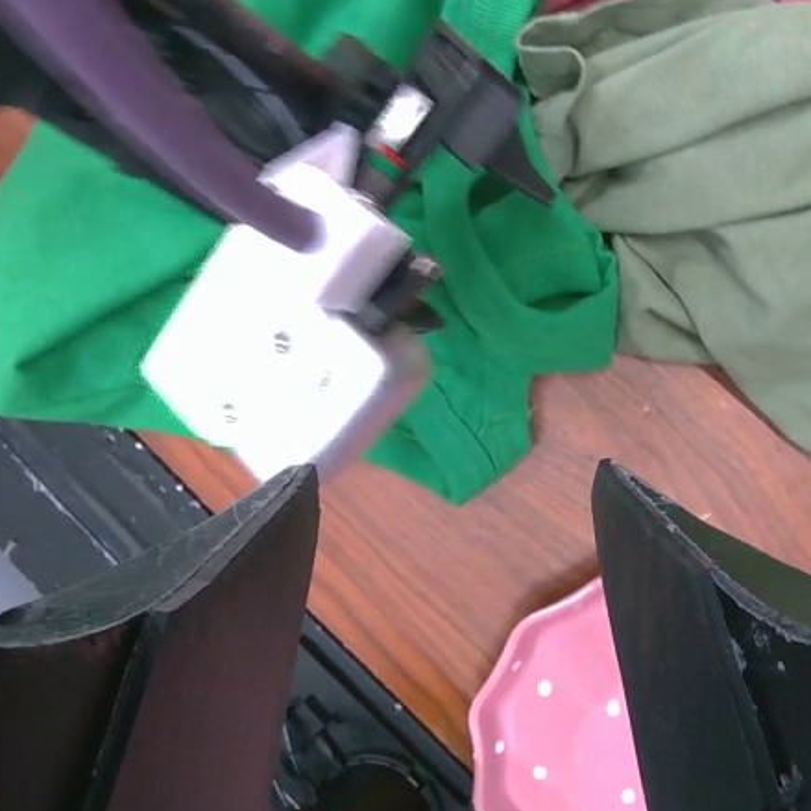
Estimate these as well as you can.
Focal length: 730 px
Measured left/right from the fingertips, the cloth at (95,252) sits 18.2cm to the left.
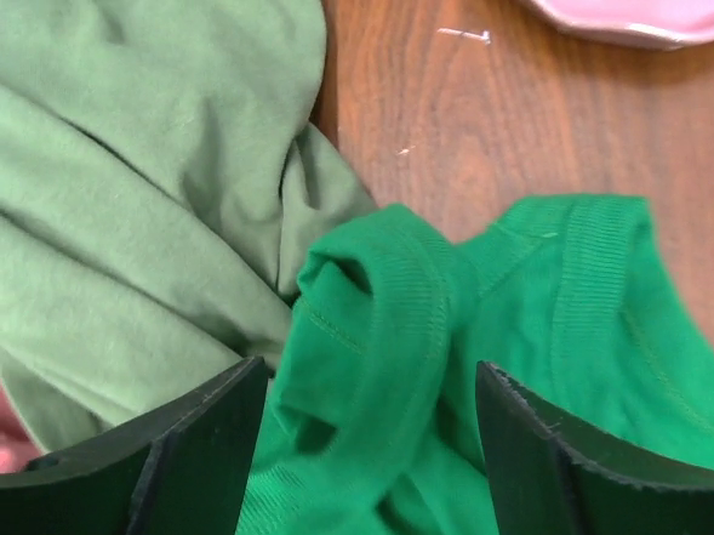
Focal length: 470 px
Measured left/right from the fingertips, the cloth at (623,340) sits 9.2cm to the right.
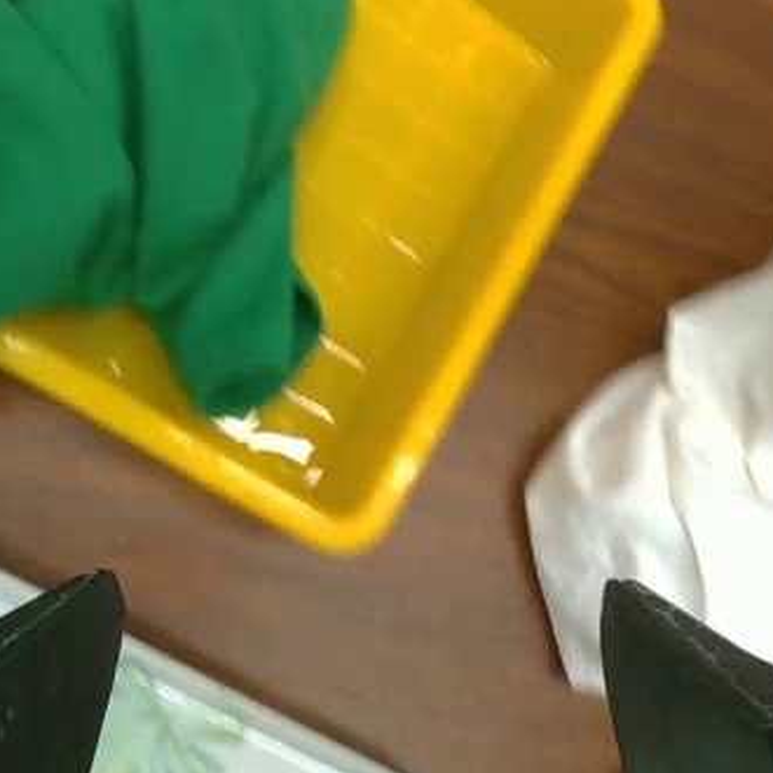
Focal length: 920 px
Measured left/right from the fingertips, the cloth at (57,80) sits 8.2cm to the left.
